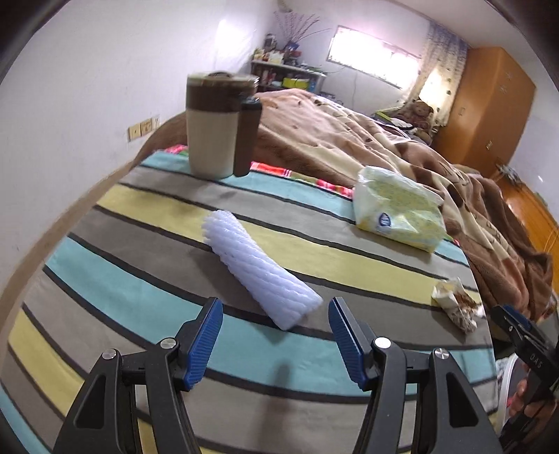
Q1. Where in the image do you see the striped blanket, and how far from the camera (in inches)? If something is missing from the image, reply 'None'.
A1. column 139, row 279, 5.9 in

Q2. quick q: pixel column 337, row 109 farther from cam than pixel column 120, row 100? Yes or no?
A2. Yes

